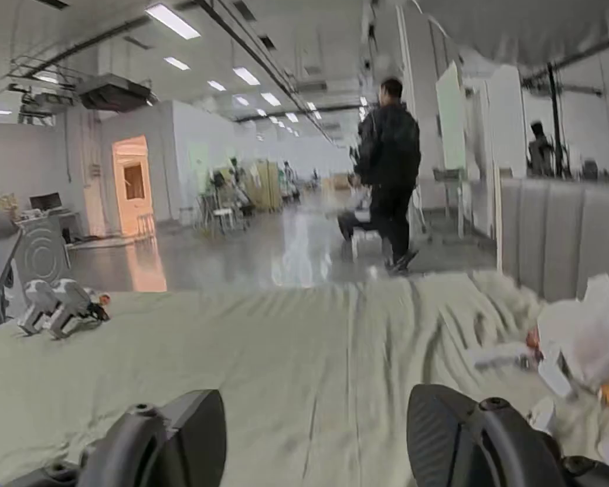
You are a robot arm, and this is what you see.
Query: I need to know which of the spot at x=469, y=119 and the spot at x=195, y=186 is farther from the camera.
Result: spot at x=195, y=186
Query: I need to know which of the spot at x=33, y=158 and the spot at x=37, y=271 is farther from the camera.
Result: spot at x=33, y=158
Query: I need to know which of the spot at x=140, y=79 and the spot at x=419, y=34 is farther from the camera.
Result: spot at x=140, y=79
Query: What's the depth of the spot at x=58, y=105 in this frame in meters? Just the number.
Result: 5.98
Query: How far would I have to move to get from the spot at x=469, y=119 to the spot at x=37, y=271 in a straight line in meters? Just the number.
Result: 4.93
